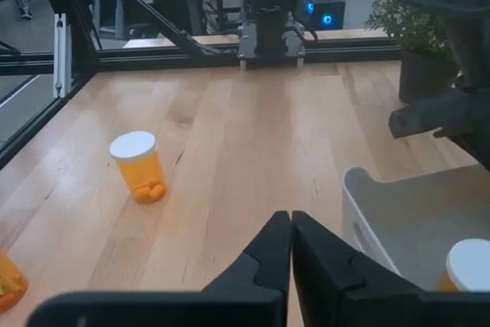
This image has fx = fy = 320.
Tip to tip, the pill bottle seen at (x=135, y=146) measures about 7 cm.
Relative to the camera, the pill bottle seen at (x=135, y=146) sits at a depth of 32 cm.
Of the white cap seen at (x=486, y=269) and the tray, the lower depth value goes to the white cap.
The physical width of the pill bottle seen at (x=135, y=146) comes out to 4 cm.
